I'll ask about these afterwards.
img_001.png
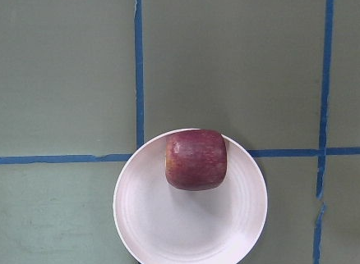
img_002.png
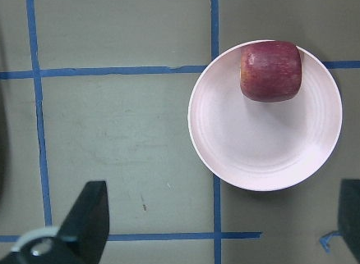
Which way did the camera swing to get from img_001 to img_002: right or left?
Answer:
left
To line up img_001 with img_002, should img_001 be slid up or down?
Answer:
up
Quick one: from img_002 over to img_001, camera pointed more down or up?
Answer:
up
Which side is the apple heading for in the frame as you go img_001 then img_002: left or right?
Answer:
right
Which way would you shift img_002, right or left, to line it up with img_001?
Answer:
left
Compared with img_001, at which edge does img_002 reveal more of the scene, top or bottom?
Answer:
bottom
